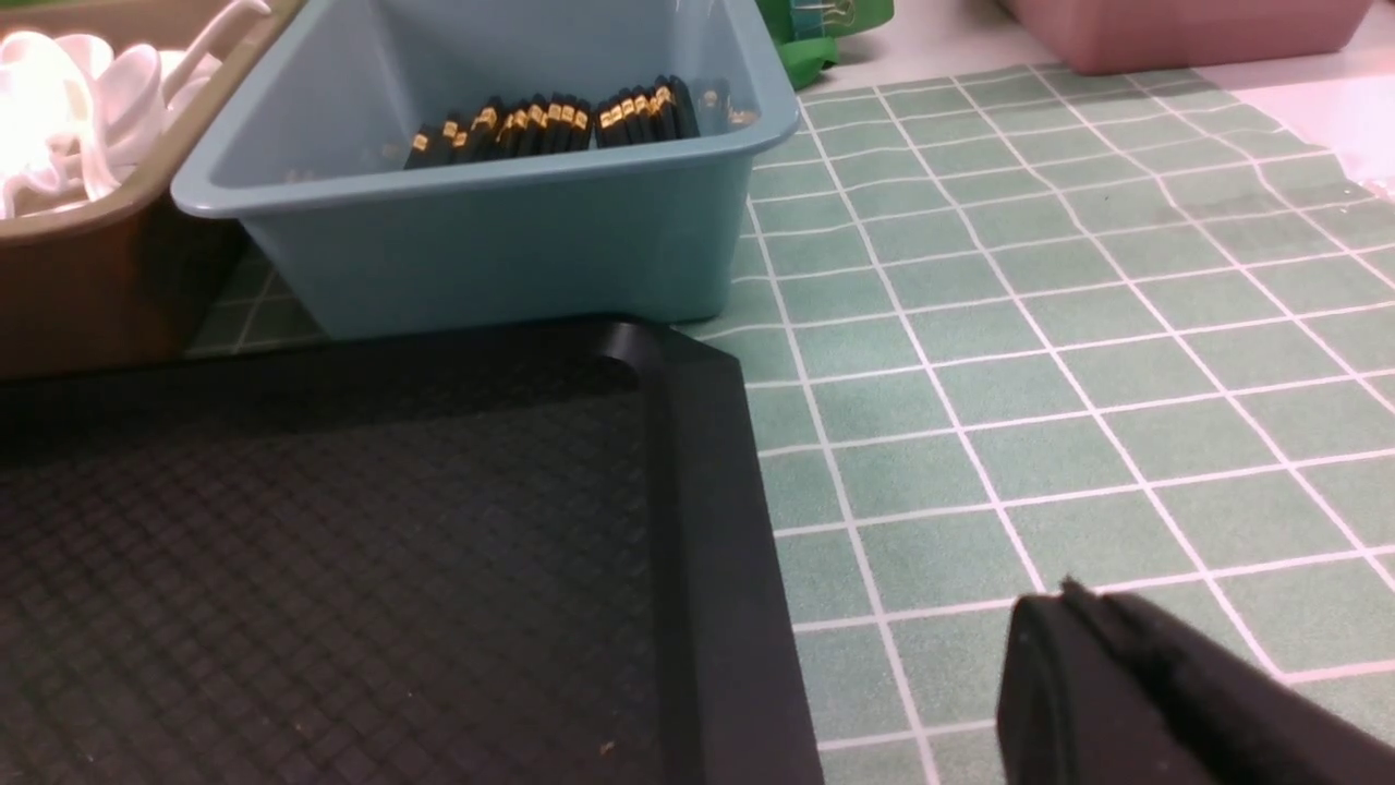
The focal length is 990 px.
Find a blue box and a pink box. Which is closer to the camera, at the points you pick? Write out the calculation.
Blue box: pixel (573, 232), depth ≈ 36.7 cm
Pink box: pixel (1116, 36), depth ≈ 52.5 cm
Compare the depths: 36.7 < 52.5
Closer to the camera: blue box
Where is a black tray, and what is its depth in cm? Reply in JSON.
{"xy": [389, 557], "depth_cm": 31.6}
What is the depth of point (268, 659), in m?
0.289
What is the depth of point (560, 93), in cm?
60.3
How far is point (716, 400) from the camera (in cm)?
32.7
